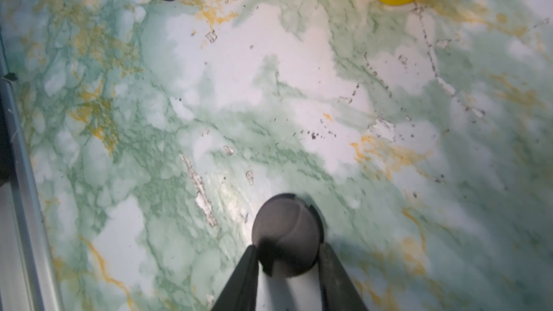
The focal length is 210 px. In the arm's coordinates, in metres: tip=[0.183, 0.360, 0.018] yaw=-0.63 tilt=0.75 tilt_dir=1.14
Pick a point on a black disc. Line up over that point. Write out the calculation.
Black disc: at (286, 228)
Where the gripper would land: (283, 256)
Error right in the image: about 0.002 m
Error up in the image: about 0.011 m
Image right, in the arm's axes = (cos(yaw), sin(yaw)) = (cos(-0.63), sin(-0.63)) = (0.808, -0.589)
Image up, in the arm's axes = (-sin(yaw), cos(yaw)) = (0.589, 0.808)
Move = error right * image right + error up * image up = 0.002 * (0.808, -0.589) + 0.011 * (0.589, 0.808) = (0.008, 0.008) m
New position = tip + move = (0.183, 0.360) + (0.008, 0.008) = (0.191, 0.368) m
Length of the move = sqrt(0.008^2 + 0.008^2) = 0.011 m
Already lined up (within 0.02 m)? 0.011 < 0.02, so yes
